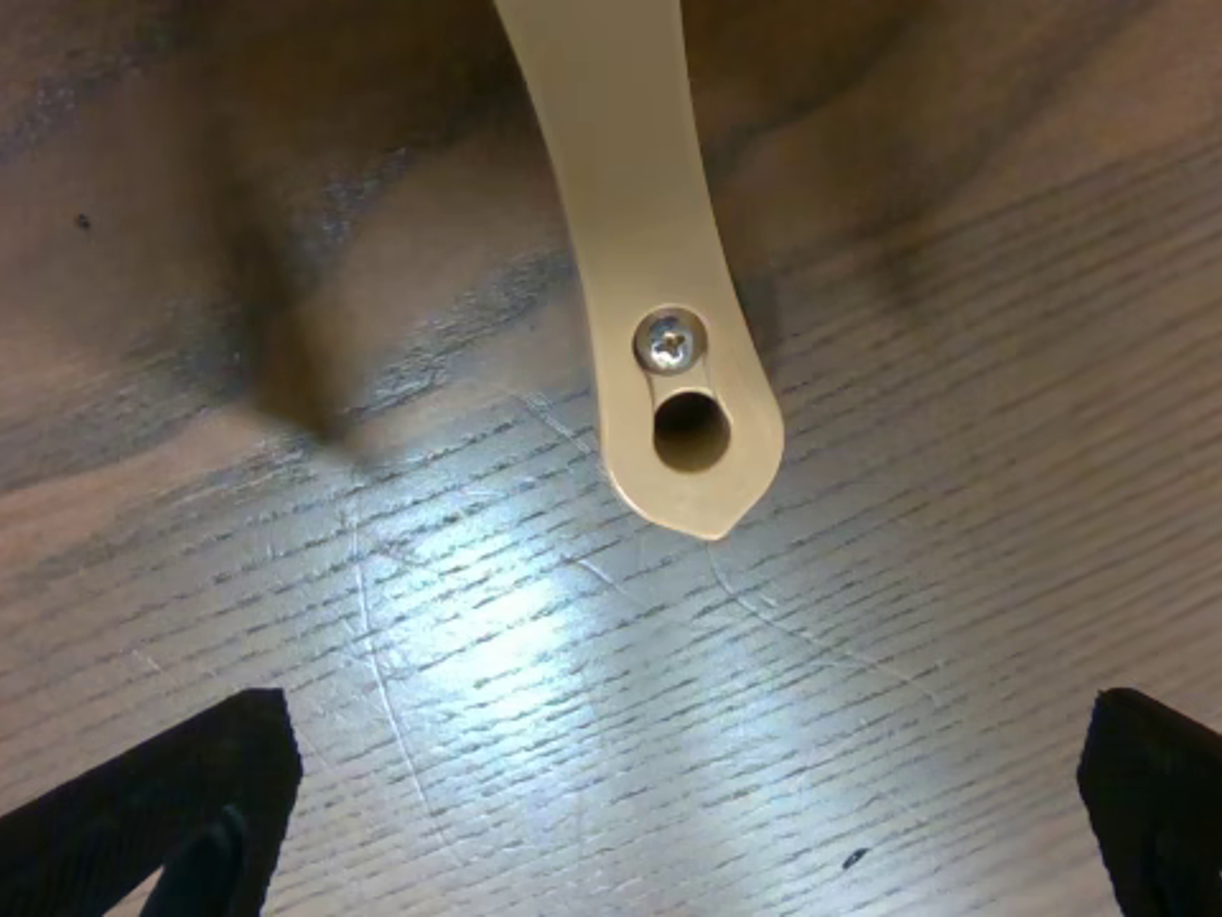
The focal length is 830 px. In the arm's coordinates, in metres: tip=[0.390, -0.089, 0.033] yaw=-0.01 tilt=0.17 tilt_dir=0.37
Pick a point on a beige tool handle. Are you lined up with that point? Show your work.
Beige tool handle: pixel (693, 434)
Where the gripper would land: (640, 572)
Gap right in the picture: about 0.007 m
Gap up in the picture: about 0.028 m
Picture right, in the arm's axes = (cos(yaw), sin(yaw)) = (cos(-0.01), sin(-0.01)) = (1.000, -0.010)
Picture up, in the arm's axes = (-sin(yaw), cos(yaw)) = (0.010, 1.000)
Move = gap right * picture right + gap up * picture up = 0.007 * (1.000, -0.010) + 0.028 * (0.010, 1.000) = (0.007, 0.028) m
Target = tip + move = (0.390, -0.089) + (0.007, 0.028) = (0.397, -0.061) m
Distance to move = sqrt(0.007^2 + 0.028^2) = 0.029 m
Lined up (within 0.02 m)? 0.029 >= 0.02, so no
